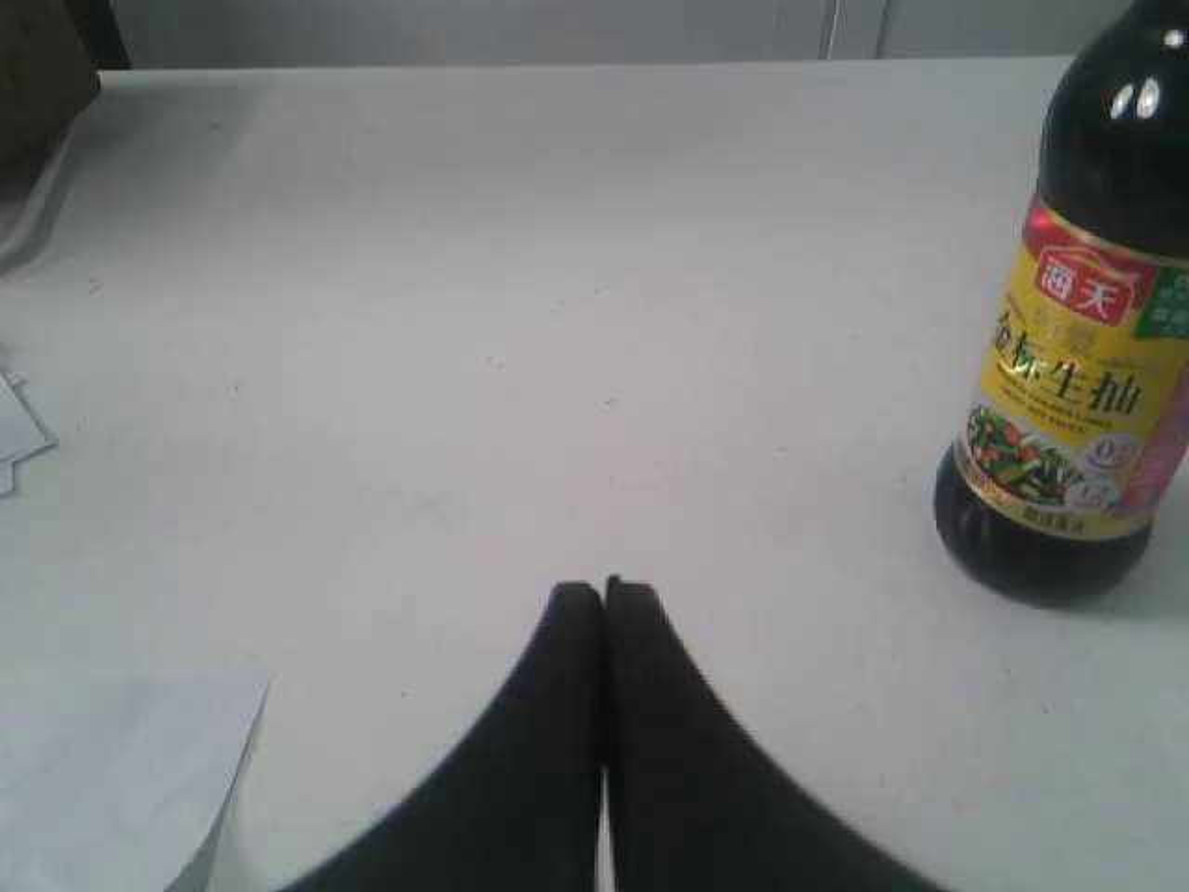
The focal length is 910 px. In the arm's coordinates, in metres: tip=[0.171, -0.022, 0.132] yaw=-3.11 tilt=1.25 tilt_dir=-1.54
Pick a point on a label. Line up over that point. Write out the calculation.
Label: at (1082, 385)
Where the gripper would land: below the image
Error right in the image ~ 0.132 m
Error up in the image ~ 0.125 m
Image right, in the arm's axes = (cos(yaw), sin(yaw)) = (cos(-3.11), sin(-3.11)) = (-1.000, -0.032)
Image up, in the arm's axes = (-sin(yaw), cos(yaw)) = (0.032, -1.000)
Move = error right * image right + error up * image up = 0.132 * (-1.000, -0.032) + 0.125 * (0.032, -1.000) = (-0.128, -0.129) m
Target = tip + move = (0.171, -0.022) + (-0.128, -0.129) = (0.043, -0.151) m
Distance to move = sqrt((-0.128)**2 + (-0.129)**2) = 0.182 m
Already lined up (within 0.02 m)? 0.182 >= 0.02, so no
